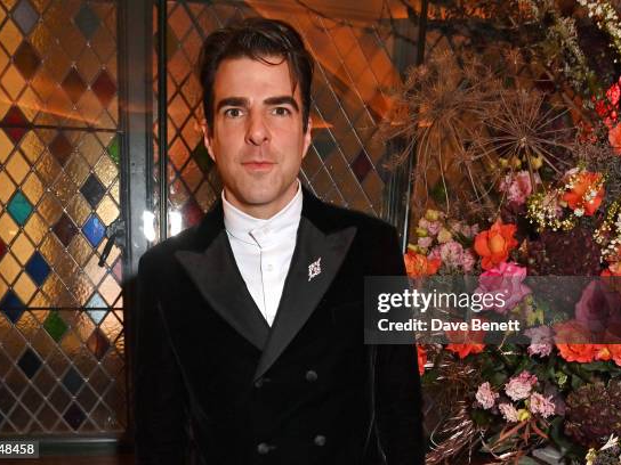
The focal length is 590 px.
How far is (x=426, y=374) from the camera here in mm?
1198

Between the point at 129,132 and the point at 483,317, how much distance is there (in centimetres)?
136

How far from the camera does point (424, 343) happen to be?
1.17 meters

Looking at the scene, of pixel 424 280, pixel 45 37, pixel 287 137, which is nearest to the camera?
pixel 287 137

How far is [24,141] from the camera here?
1948 millimetres

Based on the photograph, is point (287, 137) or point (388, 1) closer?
point (287, 137)

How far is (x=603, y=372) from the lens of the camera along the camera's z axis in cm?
95

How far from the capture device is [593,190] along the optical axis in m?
0.92

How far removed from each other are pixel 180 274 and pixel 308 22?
49.0 inches

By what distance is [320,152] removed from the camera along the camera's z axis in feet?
6.87

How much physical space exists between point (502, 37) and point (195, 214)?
118 cm

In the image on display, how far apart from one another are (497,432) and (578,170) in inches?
19.8

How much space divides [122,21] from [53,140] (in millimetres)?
456

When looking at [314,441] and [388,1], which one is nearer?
[314,441]

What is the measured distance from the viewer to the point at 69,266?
2005 mm

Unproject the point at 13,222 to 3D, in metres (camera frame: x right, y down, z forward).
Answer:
(-1.00, -0.03, 1.97)

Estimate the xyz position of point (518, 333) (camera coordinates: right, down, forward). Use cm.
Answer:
(35, 17, 101)

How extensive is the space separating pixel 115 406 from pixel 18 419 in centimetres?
33

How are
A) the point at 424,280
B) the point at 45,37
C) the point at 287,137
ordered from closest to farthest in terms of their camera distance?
1. the point at 287,137
2. the point at 424,280
3. the point at 45,37

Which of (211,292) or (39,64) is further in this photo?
(39,64)

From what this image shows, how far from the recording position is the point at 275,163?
0.95m

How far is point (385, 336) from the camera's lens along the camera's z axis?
3.60 ft

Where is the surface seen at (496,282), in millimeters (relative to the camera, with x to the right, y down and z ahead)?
(317, 85, 1017)
